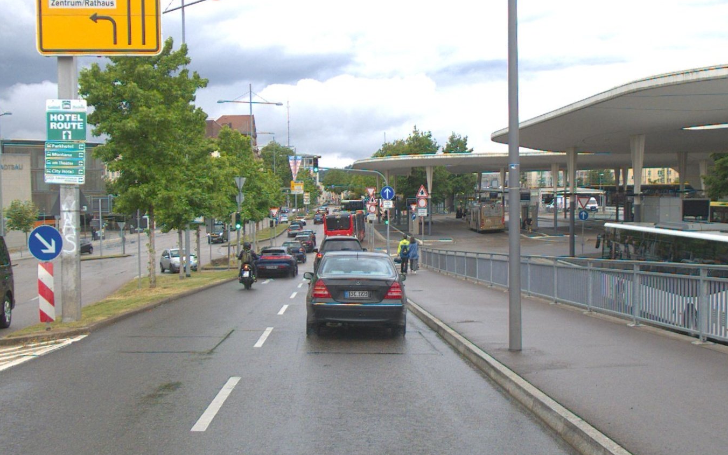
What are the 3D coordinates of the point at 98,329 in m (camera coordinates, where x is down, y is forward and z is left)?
(1.72, 15.29, 4.68)

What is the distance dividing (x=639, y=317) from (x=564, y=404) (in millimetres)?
6787

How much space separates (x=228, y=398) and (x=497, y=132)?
149 feet

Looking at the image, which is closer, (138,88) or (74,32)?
(74,32)

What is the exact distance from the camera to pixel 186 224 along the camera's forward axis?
118 feet

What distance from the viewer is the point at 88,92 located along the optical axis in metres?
25.5

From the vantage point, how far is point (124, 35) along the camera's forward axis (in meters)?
16.3

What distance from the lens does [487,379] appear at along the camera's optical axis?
10106 millimetres

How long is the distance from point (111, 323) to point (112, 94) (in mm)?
11537

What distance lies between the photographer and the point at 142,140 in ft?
86.5

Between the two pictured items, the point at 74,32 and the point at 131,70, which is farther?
the point at 131,70

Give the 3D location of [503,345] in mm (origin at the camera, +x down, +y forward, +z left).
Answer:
(1537, 11835, -1897)

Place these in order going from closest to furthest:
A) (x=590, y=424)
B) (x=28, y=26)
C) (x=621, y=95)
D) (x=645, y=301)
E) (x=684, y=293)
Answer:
1. (x=590, y=424)
2. (x=684, y=293)
3. (x=645, y=301)
4. (x=28, y=26)
5. (x=621, y=95)

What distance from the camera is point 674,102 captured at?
29.6 m

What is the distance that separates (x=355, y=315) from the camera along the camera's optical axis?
44.6 feet

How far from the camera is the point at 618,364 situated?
973cm

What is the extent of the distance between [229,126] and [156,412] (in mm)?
47049

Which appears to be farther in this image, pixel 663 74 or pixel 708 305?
pixel 663 74

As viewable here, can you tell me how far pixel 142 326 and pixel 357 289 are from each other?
4.67 metres

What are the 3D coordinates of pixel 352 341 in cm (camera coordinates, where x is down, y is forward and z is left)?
(177, 1414, 19)

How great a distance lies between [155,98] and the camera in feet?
84.7

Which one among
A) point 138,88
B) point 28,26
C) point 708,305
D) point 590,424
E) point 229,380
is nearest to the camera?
point 590,424

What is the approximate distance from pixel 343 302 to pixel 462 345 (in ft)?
6.73
